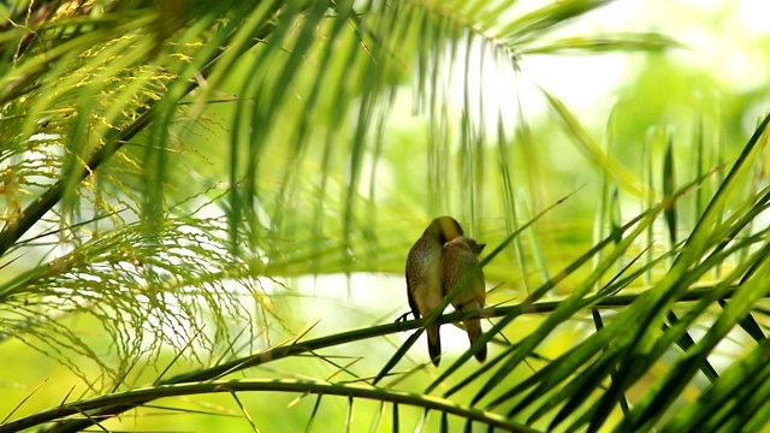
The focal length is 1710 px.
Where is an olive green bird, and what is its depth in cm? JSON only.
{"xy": [430, 276], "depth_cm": 123.9}
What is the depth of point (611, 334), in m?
0.84
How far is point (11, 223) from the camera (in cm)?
100.1
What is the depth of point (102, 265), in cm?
100.5
